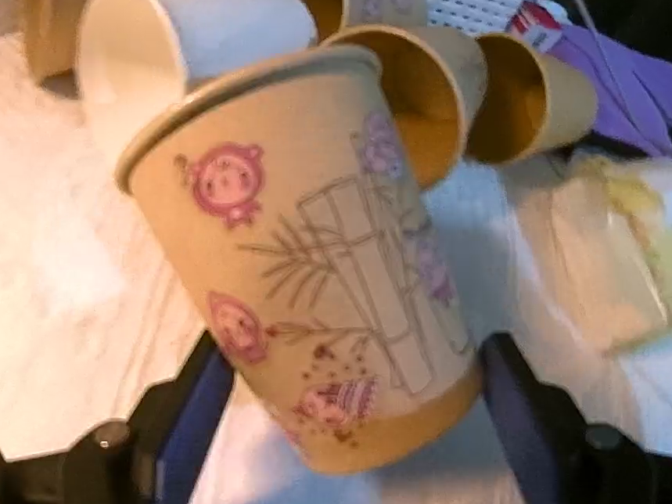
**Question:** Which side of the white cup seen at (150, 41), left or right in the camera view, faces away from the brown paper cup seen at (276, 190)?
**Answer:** left

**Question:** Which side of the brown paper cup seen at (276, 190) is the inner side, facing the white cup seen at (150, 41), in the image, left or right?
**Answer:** left

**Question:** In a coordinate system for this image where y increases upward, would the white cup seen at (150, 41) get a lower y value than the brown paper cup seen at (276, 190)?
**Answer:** no

